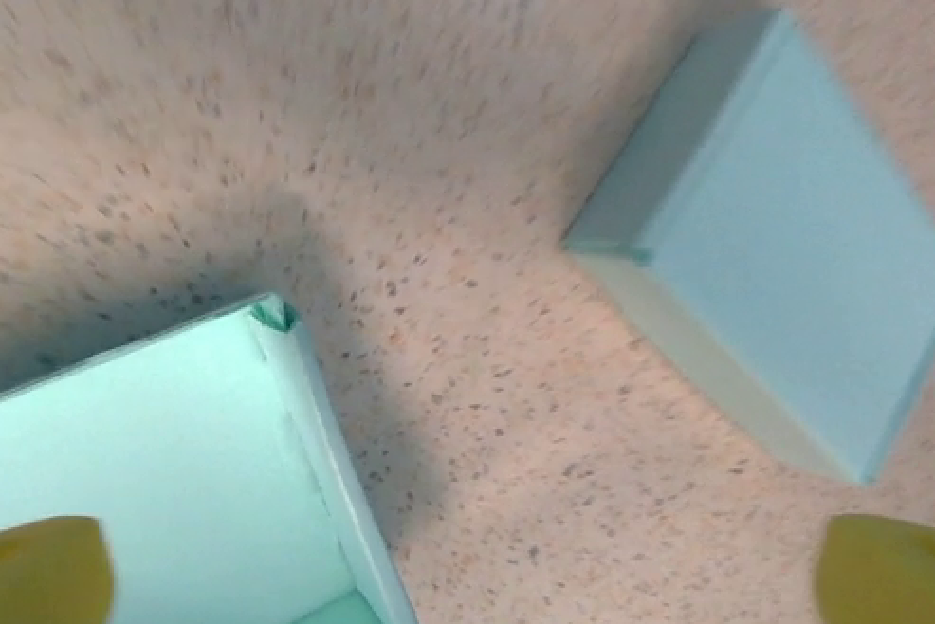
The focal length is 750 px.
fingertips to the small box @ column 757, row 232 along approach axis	15.9 centimetres.
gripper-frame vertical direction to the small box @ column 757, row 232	Down.
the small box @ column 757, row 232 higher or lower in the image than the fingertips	Higher.
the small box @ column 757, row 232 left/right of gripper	Right.
